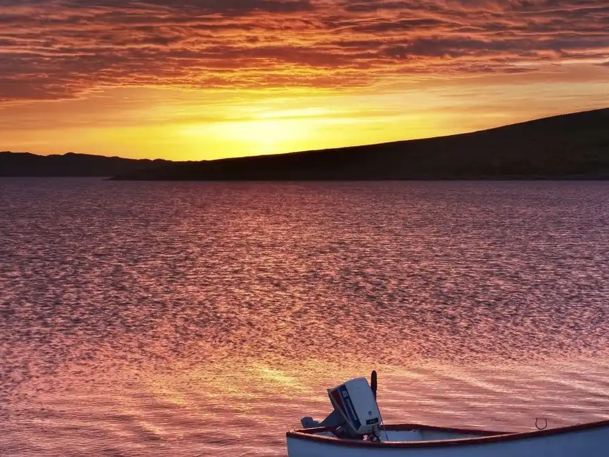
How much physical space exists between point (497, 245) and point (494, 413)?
56527 millimetres

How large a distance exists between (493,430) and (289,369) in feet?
32.2

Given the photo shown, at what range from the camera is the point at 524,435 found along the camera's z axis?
1362 centimetres

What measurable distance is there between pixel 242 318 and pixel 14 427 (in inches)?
688

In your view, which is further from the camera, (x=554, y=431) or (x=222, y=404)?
(x=222, y=404)

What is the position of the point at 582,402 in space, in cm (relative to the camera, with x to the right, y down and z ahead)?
(583, 366, 2335)

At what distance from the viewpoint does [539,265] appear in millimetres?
60425

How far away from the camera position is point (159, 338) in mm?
35170

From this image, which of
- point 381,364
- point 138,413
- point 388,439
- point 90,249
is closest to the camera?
point 388,439

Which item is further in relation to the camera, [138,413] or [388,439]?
[138,413]

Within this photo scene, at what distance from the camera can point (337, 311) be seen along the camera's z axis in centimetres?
4175

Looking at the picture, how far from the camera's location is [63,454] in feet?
67.0

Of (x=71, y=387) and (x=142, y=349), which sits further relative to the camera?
(x=142, y=349)

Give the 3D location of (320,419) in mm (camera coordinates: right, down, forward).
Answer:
(331, 3833, 22795)

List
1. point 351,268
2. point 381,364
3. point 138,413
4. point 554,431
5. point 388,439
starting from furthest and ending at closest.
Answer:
1. point 351,268
2. point 381,364
3. point 138,413
4. point 388,439
5. point 554,431

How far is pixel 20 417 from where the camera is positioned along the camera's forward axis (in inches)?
939

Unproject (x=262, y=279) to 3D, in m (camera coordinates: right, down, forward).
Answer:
(-2.01, 2.51, 56.17)

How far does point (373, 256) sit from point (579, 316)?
3354 centimetres

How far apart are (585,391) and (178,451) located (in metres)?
9.38

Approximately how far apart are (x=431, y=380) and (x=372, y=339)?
7274mm

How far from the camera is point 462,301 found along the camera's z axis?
141 feet

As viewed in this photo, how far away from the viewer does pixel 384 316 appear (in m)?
39.6

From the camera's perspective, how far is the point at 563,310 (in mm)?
39359
